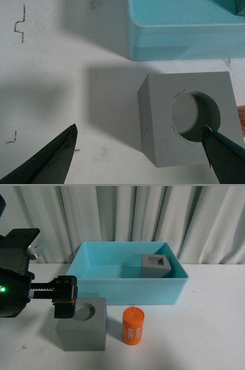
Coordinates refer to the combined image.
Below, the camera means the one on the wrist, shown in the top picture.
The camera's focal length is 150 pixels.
Depth-wise, along the approach, the cube seen at (164, 115) lies in front of the fingers by 4.1 cm.
Horizontally, the cube seen at (164, 115) is offset from the gripper to the right.
